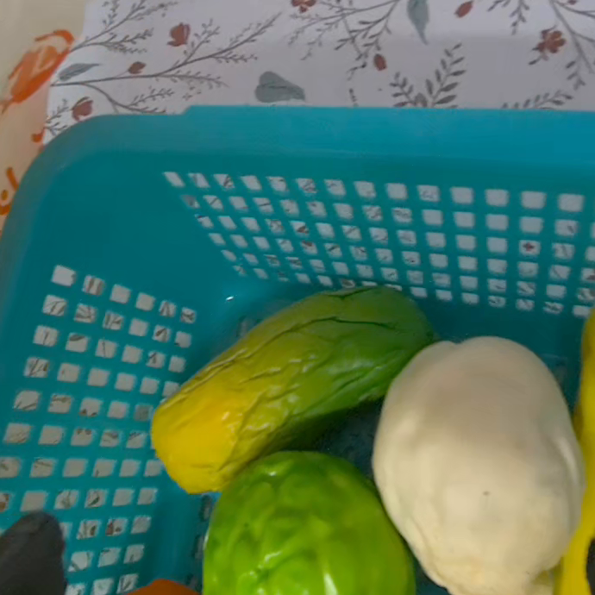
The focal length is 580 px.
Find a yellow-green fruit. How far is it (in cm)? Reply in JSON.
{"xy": [292, 378], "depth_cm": 22.1}
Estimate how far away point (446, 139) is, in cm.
17.1
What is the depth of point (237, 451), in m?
0.220
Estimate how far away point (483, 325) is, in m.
0.248
